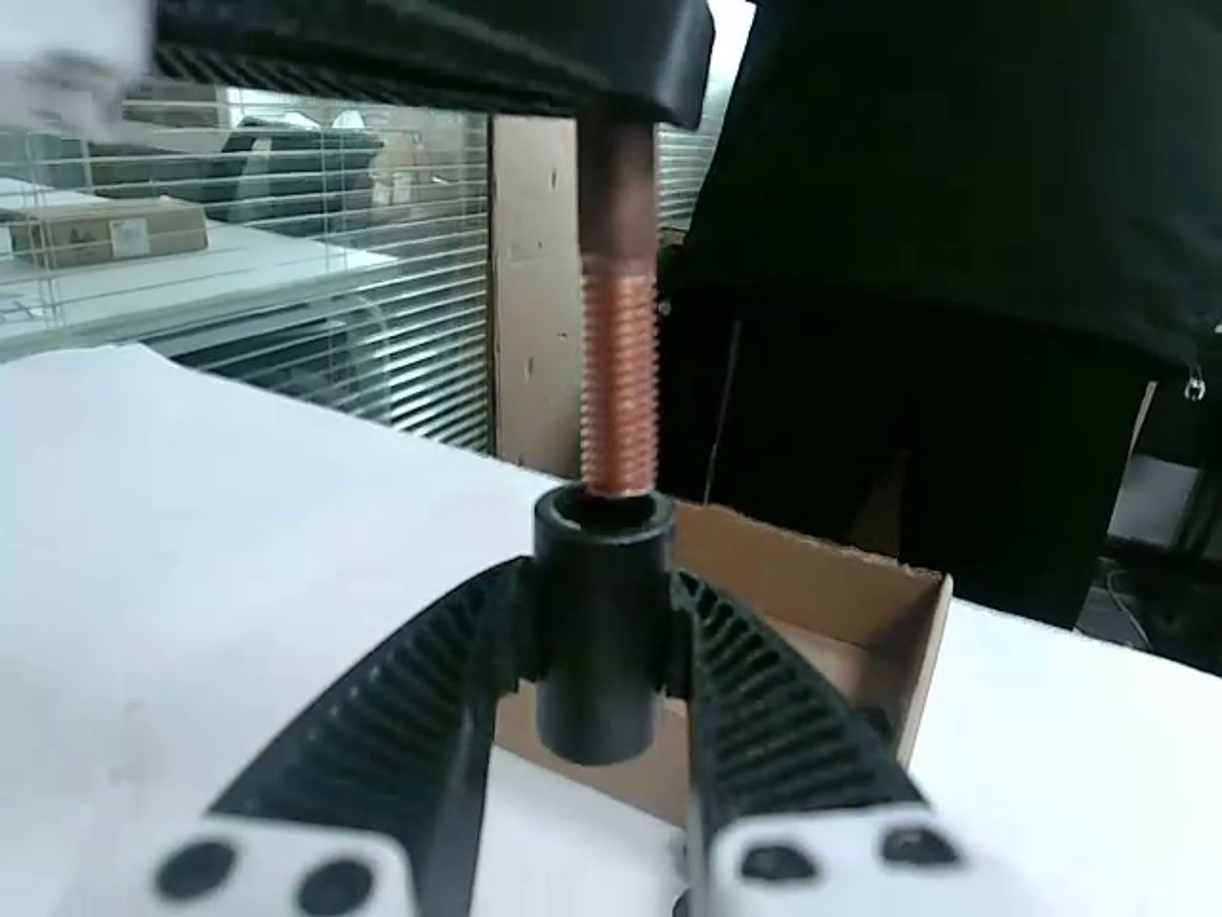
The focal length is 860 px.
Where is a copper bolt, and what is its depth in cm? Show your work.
Pixel: (617, 211)
Opposite edges: (617, 123), (617, 495)
Size in pixels = 495 − 123 = 372 px
Physical size ≈ 5.0 cm
Depth = focal length × physical size / size in pixels = 860 × 5.0 / 372 = 11.6 cm
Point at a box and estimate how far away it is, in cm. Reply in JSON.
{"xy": [863, 616], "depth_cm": 42.4}
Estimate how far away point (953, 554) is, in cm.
85.8
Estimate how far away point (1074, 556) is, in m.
0.826
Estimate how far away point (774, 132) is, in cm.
76.1
